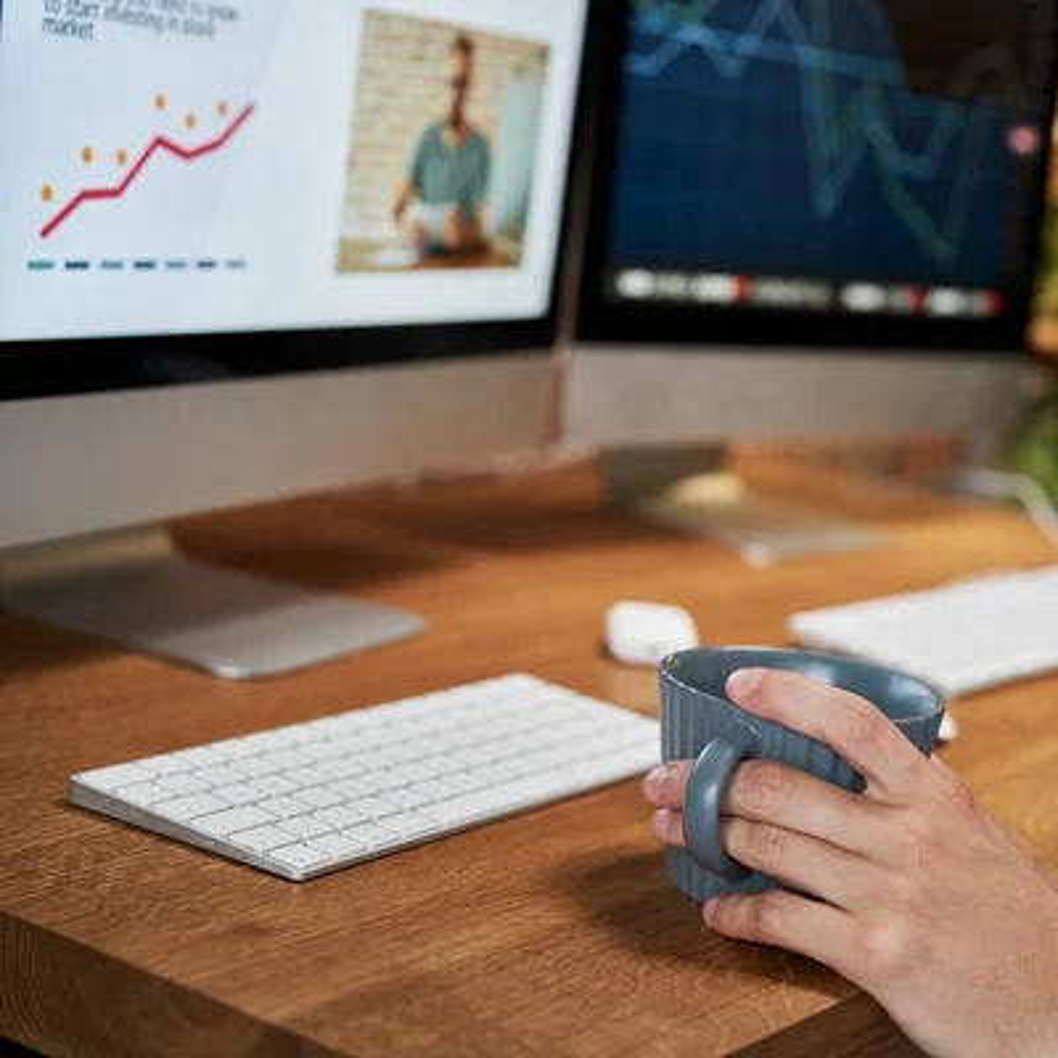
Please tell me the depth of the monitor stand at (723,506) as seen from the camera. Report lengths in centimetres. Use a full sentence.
The camera sees the monitor stand at (723,506) at a depth of 186.6 centimetres.

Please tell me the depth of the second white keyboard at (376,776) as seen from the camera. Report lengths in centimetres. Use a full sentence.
The camera sees the second white keyboard at (376,776) at a depth of 121.8 centimetres.

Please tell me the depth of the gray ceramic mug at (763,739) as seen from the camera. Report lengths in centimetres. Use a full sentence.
The camera sees the gray ceramic mug at (763,739) at a depth of 112.5 centimetres.

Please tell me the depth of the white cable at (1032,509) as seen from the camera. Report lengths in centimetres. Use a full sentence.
The camera sees the white cable at (1032,509) at a depth of 201.3 centimetres.

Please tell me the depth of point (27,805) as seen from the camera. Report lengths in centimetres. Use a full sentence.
The camera sees point (27,805) at a depth of 117.6 centimetres.

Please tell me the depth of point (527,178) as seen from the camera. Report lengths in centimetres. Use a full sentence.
The camera sees point (527,178) at a depth of 155.0 centimetres.

